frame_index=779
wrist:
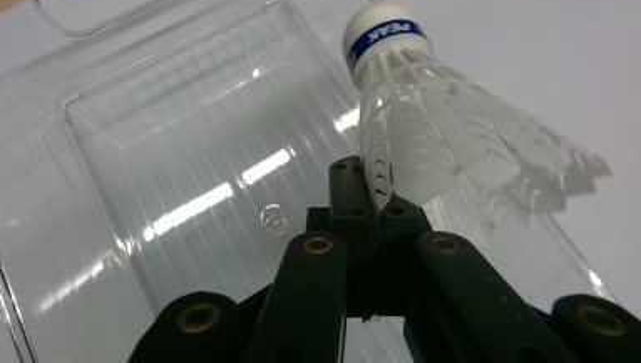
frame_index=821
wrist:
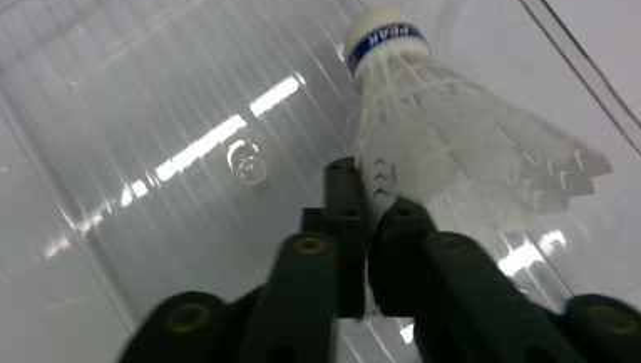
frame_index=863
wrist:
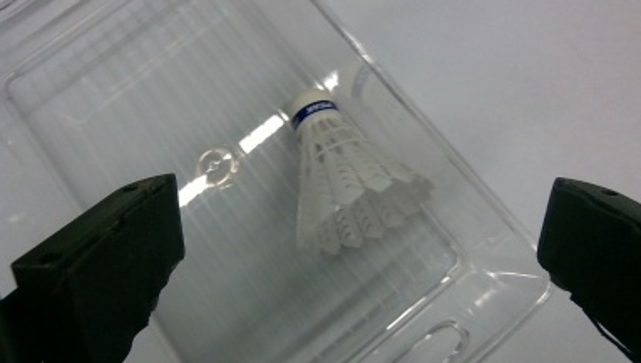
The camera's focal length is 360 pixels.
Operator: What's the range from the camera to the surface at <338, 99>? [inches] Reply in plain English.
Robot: Around 8.1 inches.
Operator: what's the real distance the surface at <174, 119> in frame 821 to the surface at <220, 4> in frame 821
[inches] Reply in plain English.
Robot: ~2.1 inches
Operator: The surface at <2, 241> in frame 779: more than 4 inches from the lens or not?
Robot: yes
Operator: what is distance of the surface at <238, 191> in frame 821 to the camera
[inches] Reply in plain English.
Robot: I'd say 5.9 inches.
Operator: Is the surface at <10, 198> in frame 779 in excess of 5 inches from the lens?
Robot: yes
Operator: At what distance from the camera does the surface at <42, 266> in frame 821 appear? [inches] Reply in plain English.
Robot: I'd estimate 6.0 inches.
